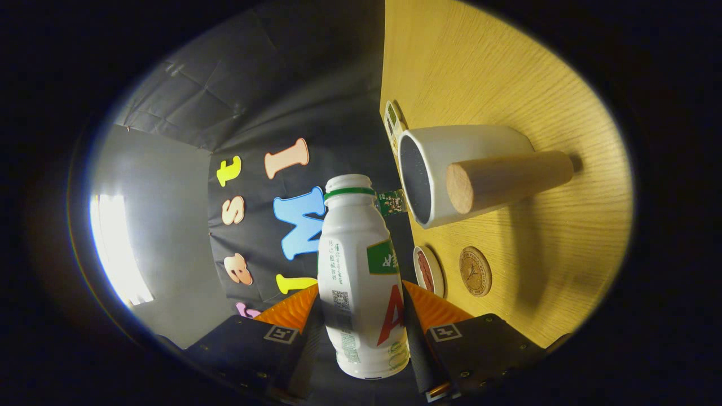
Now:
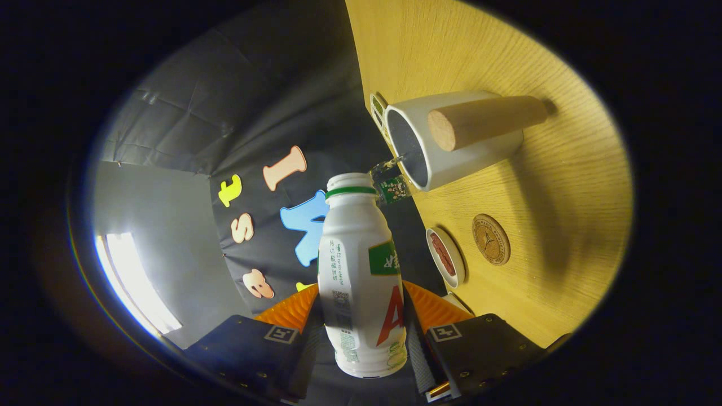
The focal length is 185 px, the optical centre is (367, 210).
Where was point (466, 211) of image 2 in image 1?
[457, 240]
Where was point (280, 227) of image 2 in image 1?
[271, 216]
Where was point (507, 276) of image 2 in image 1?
[482, 307]
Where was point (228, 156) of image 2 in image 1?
[233, 136]
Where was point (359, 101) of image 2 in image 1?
[374, 105]
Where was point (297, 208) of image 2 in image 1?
[291, 200]
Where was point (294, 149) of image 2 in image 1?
[300, 141]
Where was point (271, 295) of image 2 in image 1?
[249, 282]
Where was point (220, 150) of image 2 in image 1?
[227, 129]
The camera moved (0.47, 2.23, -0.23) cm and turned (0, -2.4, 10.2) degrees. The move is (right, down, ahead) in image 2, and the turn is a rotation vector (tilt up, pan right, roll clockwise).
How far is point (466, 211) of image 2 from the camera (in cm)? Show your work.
In image 1: (457, 240)
Lens distortion: too large to triangulate
Depth by eye ≈ 24.8 cm
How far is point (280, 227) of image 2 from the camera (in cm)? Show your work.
In image 1: (271, 216)
Lens distortion: too large to triangulate
Depth by eye ≈ 86.7 cm
